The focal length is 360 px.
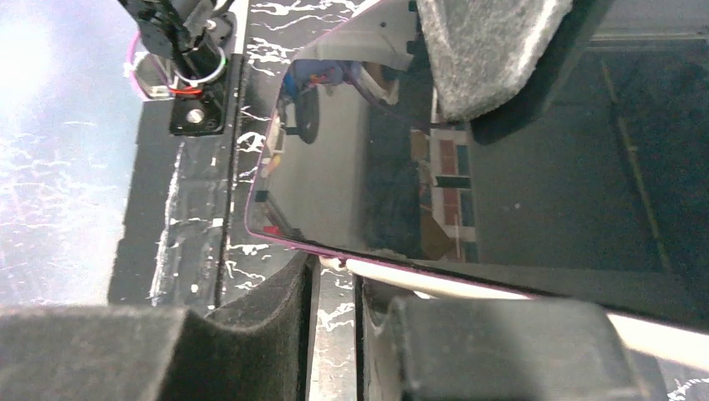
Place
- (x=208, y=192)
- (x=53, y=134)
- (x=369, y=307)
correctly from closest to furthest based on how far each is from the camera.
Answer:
(x=369, y=307)
(x=208, y=192)
(x=53, y=134)

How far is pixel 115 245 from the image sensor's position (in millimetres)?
406

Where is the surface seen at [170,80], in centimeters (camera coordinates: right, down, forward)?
(-24.6, -16.5, 48.1)

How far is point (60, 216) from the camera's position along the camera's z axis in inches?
16.75

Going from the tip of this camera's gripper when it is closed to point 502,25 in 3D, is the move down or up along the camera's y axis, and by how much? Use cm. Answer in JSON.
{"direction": "up", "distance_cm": 4.4}

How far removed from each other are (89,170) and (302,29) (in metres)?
0.330

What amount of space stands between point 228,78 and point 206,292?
0.907ft

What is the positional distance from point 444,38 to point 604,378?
52mm

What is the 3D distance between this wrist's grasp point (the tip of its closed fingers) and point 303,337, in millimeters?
63

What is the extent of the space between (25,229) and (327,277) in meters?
0.366

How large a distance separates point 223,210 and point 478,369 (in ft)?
1.367

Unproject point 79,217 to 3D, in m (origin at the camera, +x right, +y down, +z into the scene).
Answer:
(-0.324, 0.016, 0.422)

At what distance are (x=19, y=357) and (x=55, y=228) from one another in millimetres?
506

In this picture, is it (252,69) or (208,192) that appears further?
(252,69)

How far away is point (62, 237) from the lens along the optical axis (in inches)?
16.35

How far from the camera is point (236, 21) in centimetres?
51.5

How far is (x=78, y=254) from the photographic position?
1.332 feet

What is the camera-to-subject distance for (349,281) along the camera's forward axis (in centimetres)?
37.7

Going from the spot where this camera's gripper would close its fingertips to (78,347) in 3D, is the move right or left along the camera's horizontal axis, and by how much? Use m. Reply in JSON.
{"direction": "left", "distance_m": 0.016}

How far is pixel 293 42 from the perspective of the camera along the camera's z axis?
1.621 ft

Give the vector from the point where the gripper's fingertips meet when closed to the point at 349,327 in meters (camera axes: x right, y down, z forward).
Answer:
(0.002, 0.106, 0.212)

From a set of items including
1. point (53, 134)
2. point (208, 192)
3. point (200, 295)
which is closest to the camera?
point (200, 295)

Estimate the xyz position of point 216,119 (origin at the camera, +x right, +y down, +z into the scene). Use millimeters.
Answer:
(-175, -106, 455)

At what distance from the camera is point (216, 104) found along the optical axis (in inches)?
18.24

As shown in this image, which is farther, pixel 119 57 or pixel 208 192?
pixel 119 57

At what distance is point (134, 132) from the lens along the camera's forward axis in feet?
1.508

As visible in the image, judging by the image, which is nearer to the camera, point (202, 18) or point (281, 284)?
point (281, 284)
